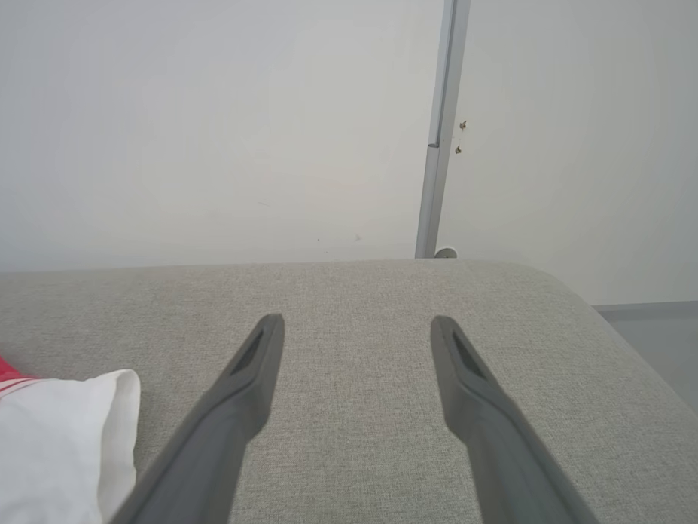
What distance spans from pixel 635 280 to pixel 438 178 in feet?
1.74

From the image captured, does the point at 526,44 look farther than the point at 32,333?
Yes

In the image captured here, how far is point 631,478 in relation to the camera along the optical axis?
0.737 feet

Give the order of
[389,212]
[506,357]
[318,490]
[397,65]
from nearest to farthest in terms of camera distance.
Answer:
1. [318,490]
2. [506,357]
3. [397,65]
4. [389,212]

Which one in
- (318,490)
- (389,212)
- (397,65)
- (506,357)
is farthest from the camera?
(389,212)

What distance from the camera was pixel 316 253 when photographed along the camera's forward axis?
605 millimetres

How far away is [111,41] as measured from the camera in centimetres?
42.9

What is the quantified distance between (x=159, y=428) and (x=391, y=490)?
0.15 meters

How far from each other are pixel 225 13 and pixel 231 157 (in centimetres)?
17.1

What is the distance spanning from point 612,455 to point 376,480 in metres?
0.16

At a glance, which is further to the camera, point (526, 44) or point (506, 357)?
point (526, 44)

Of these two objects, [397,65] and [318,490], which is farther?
[397,65]

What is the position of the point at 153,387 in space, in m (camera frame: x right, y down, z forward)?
(-0.139, 0.089, 0.264)

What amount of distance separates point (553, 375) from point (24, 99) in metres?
0.65

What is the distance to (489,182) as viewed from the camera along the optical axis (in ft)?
2.16

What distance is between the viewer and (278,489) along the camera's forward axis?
21.0 cm

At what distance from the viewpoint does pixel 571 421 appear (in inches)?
10.11

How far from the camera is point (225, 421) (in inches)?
3.00

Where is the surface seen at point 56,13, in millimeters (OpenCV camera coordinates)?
(-331, -282, 406)

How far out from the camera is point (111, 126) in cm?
47.5

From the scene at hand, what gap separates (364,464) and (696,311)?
3.679 feet

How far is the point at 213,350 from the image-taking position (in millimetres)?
297

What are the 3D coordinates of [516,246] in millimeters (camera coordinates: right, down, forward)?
(326, -29, 728)
